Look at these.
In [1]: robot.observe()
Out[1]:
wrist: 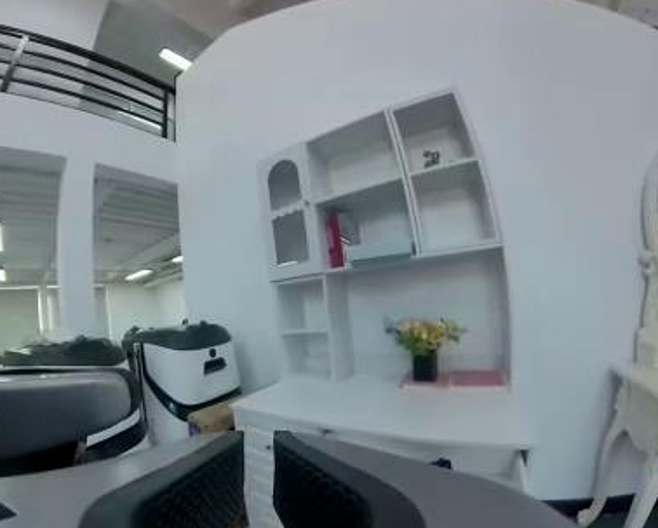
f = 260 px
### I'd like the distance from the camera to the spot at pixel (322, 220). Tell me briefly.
Depth: 124 cm.

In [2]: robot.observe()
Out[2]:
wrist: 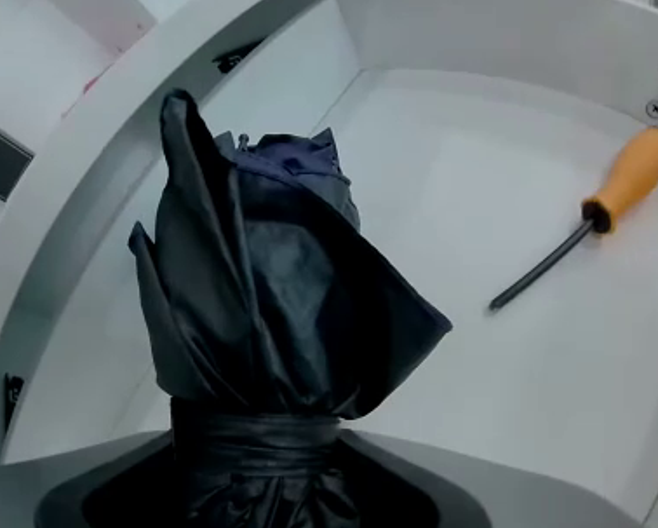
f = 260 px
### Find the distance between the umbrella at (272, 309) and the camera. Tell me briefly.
Estimated at 8 cm.

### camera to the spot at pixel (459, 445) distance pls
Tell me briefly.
Roughly 9 cm from the viewpoint.

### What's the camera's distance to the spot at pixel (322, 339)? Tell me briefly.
Approximately 8 cm.

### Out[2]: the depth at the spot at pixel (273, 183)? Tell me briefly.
The depth is 8 cm.

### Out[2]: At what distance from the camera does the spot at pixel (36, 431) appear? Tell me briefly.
I'd estimate 8 cm.

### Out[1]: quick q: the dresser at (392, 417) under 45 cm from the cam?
No.

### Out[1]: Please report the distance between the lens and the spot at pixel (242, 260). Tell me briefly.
The camera is 170 cm from the spot at pixel (242, 260).

